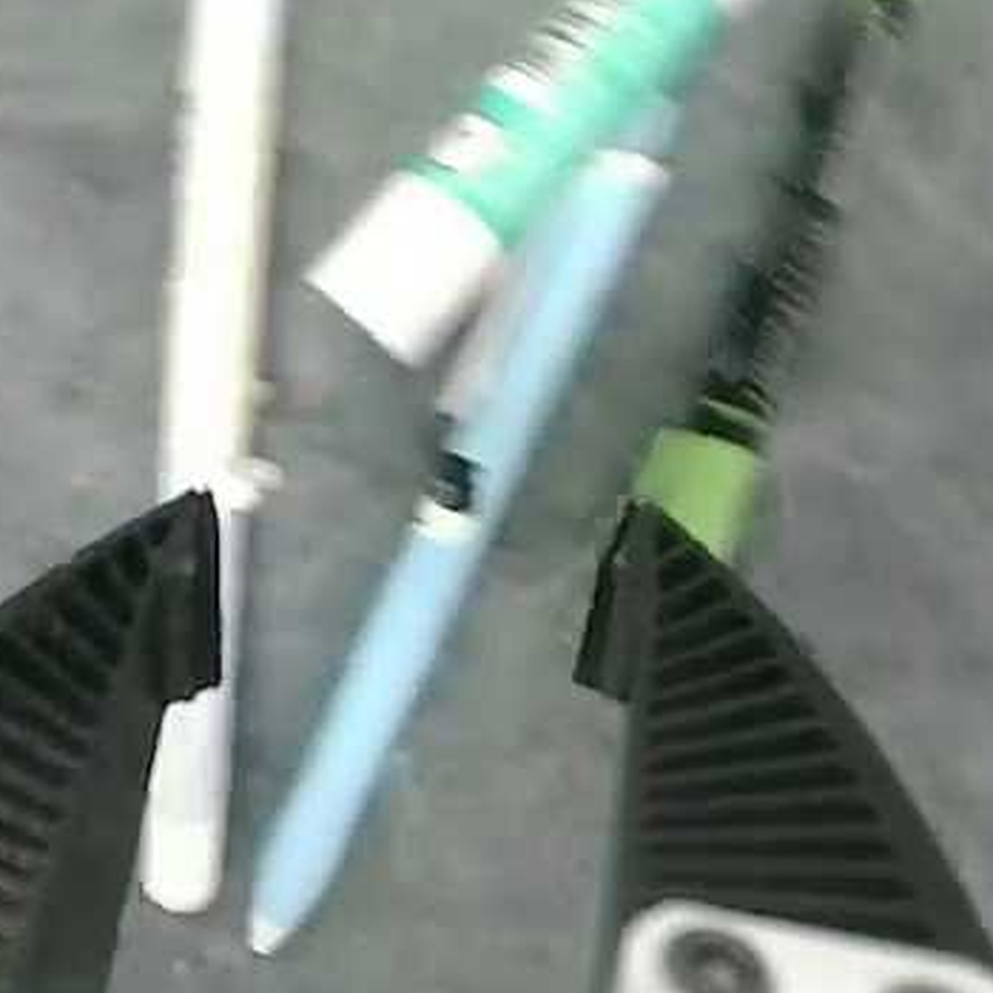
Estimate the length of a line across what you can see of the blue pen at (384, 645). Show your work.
Physical size ≈ 14.0 cm
Edges: (247, 935), (635, 121)
Apparent size = √((635 - 247)² + (935 - 121)²) = 902 px
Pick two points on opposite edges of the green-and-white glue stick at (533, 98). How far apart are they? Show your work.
Physical size ≈ 1.9 cm
Edges: (499, 67), (593, 153)
Apparent size = √((593 - 499)² + (153 - 67)²) = 127 px
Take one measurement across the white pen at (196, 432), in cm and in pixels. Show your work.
Physical size ≈ 1.3 cm
Edges: (162, 431), (251, 435)
Apparent size = √((251 - 162)² + (435 - 431)²) = 89 px
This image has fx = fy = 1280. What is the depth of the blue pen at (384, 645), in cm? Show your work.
Distance from the camera = focal length × physical size / apparent size = 1280 × 14.0 / 902 = 19.9 cm
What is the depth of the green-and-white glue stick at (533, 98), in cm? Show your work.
Distance from the camera = focal length × physical size / apparent size = 1280 × 1.9 / 127 = 19.1 cm
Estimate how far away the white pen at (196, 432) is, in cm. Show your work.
Distance from the camera = focal length × physical size / apparent size = 1280 × 1.3 / 89 = 18.7 cm
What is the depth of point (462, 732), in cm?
20.4
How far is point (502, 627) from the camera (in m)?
0.20
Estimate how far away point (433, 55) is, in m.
0.20
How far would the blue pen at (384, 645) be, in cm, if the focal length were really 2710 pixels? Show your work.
Distance from the camera = focal length × physical size / apparent size = 2710 × 14.0 / 902 = 42.1 cm
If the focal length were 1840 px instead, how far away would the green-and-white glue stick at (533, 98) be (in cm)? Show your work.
Distance from the camera = focal length × physical size / apparent size = 1840 × 1.9 / 127 = 27.5 cm
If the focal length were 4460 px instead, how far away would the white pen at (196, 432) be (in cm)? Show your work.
Distance from the camera = focal length × physical size / apparent size = 4460 × 1.3 / 89 = 65.1 cm
